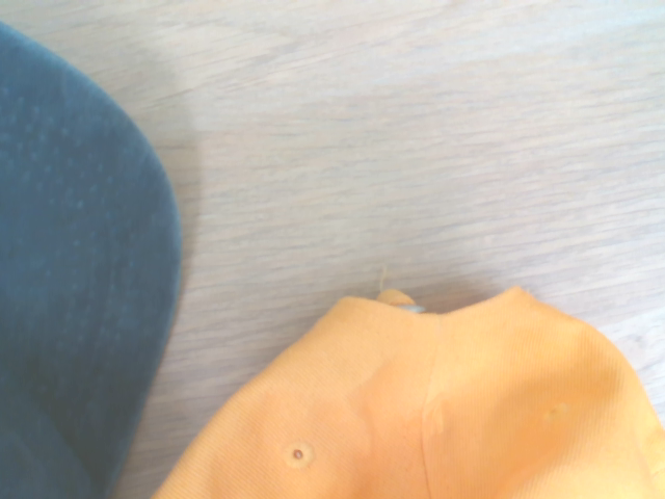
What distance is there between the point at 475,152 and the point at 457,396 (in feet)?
0.283

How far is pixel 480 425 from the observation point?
7.05 inches

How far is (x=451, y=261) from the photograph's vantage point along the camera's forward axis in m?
0.220

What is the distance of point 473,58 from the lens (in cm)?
22.0

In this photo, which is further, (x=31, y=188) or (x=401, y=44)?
(x=401, y=44)

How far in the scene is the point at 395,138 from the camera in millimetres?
218

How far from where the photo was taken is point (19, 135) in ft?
0.588

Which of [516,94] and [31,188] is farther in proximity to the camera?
[516,94]

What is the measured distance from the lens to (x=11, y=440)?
173mm

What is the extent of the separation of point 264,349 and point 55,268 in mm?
71

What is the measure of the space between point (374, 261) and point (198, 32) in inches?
3.83

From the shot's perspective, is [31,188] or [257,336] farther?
[257,336]

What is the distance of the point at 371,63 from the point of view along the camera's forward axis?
8.56 inches

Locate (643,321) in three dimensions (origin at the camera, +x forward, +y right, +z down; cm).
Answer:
(22.6, 11.0, 2.8)

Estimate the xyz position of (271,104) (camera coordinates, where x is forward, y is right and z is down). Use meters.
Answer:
(0.215, -0.021, -0.047)

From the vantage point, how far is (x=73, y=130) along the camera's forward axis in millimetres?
182

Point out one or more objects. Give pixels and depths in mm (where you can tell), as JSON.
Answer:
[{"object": "pale wood-grain table", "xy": [415, 155], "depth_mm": 219}, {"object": "stitched eyelet", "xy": [299, 454]}, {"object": "yellow-orange fabric cap", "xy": [415, 405], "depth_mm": 183}, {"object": "dark blue fabric cap", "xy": [73, 238], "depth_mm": 187}]

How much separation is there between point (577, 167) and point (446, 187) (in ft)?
0.155
